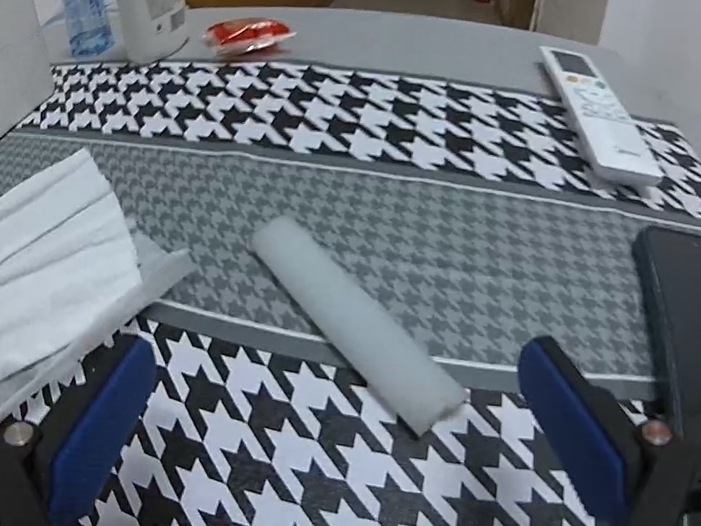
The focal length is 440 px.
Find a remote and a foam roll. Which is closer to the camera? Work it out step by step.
Remote: at (617, 152), depth ≈ 22.4 cm
Foam roll: at (397, 367), depth ≈ 14.1 cm
Comparison: 14.1 < 22.4
Closer: foam roll
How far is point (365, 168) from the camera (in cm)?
23.8
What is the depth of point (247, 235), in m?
0.201
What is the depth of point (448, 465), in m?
0.123
